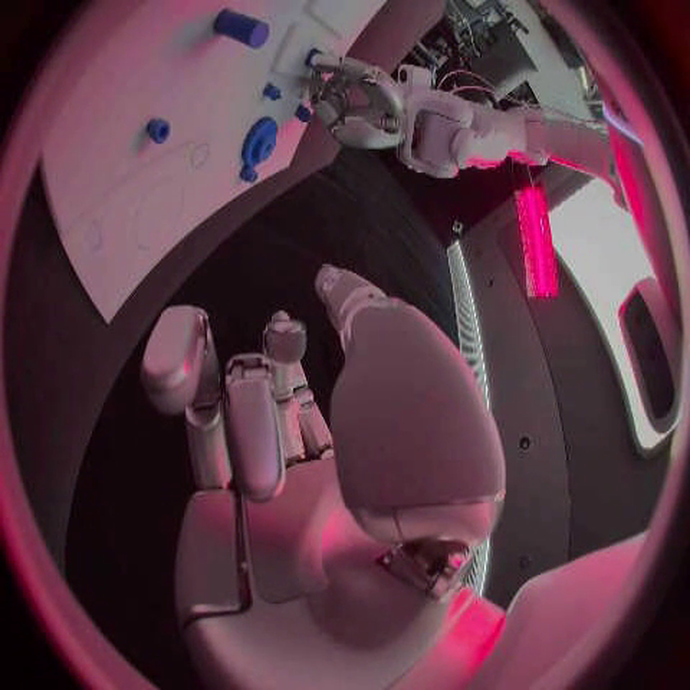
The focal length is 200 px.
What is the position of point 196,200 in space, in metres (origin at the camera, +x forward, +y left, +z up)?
(0.167, 0.168, 0.136)

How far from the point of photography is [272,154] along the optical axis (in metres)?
0.255

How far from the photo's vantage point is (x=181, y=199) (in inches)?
5.62

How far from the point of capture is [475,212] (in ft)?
7.291

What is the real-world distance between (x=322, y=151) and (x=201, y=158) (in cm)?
47.8

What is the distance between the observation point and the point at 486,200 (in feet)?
6.713

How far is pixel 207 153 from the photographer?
13.5cm

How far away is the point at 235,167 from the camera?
7.66 inches

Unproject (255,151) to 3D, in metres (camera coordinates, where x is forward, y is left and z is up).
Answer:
(0.192, 0.110, 0.203)

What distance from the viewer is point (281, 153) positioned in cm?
27.7

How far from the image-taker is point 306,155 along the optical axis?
0.402 m

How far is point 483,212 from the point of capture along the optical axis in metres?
2.162

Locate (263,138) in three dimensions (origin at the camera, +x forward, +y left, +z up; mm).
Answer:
(184, 97, 211)
